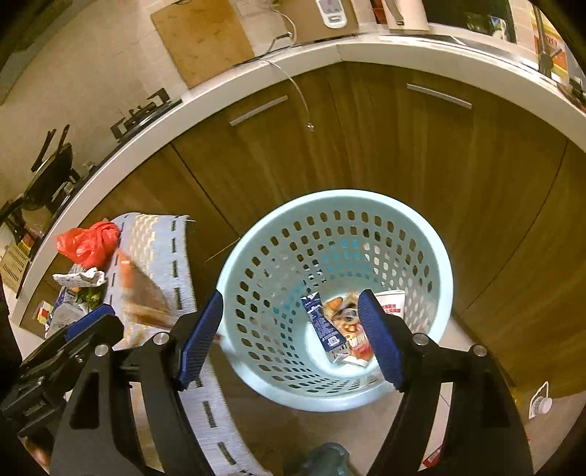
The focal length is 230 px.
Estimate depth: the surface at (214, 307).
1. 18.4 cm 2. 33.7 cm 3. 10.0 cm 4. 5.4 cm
3.
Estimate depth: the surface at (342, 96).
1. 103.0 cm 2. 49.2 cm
2.
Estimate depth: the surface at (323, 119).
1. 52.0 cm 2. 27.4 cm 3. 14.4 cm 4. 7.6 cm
1.
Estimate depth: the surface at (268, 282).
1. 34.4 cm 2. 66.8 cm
1.
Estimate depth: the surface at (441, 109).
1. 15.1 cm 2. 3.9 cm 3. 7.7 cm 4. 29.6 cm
4.
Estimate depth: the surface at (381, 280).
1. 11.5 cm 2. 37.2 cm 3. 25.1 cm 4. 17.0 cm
2.
